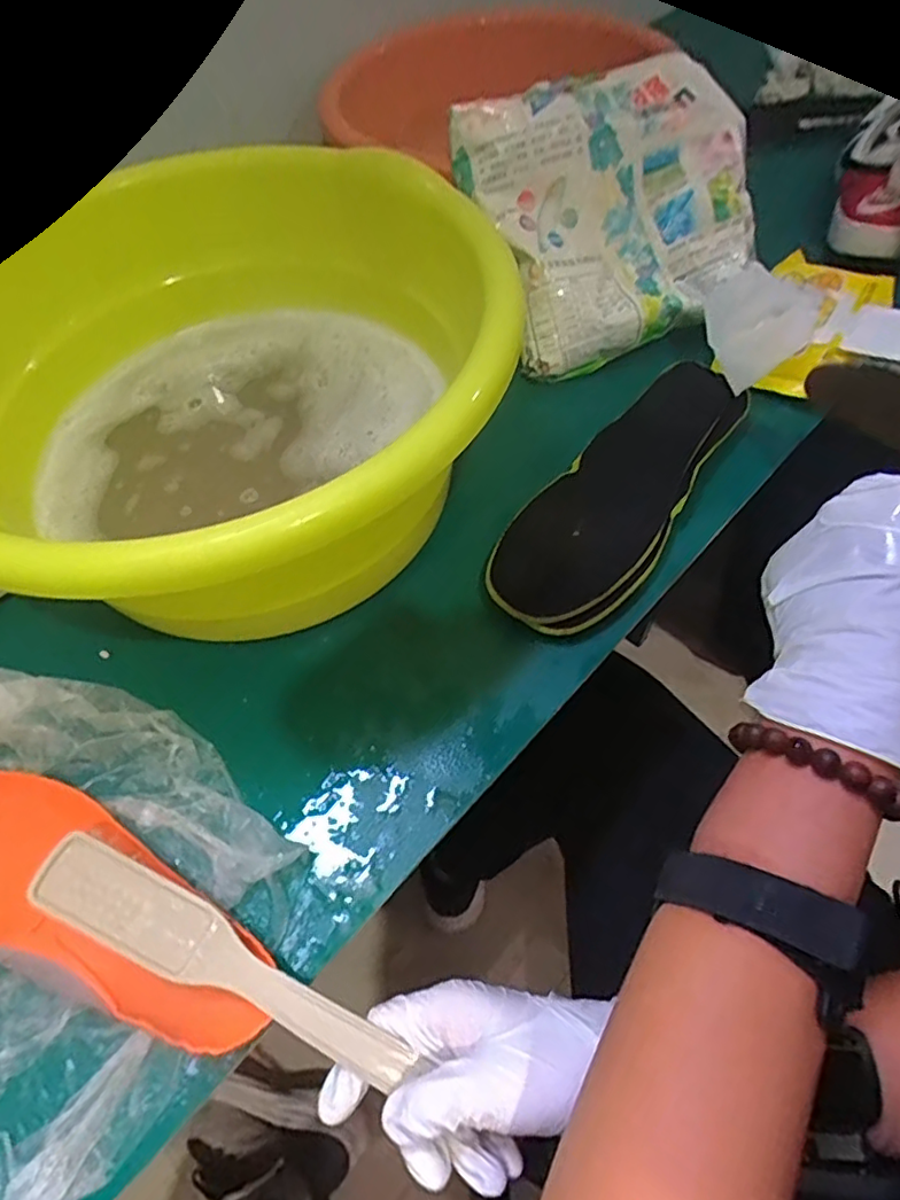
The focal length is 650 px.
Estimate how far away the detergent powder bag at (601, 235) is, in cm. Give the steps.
Opposite edges: (457, 186), (743, 117)
Physical size ≈ 24.5 cm
Size in pixels = √((743 − 457)² + (186 − 117)²) = 294 px
Distance = focal length × physical size / size in pixels = 650 × 24.5 / 294 = 54.2 cm
